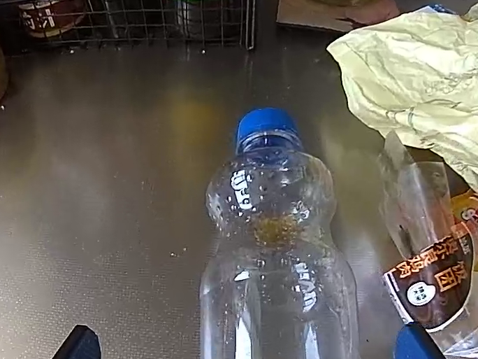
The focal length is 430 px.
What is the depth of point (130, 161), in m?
0.236
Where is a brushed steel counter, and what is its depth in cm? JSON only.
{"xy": [6, 269], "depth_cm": 20.1}
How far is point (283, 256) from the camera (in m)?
0.155
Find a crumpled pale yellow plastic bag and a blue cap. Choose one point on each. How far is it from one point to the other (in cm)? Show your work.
Crumpled pale yellow plastic bag: pixel (474, 94), depth ≈ 18.2 cm
Blue cap: pixel (269, 122), depth ≈ 19.7 cm
Gap across the image ≈ 10.1 cm
Depth gap = 19.7 − 18.2 = 1.5 cm
Distance = √(gap across the image² + depth gap²) = √(10.1² + 1.5²) = 10.2 cm
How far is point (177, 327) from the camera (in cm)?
19.2
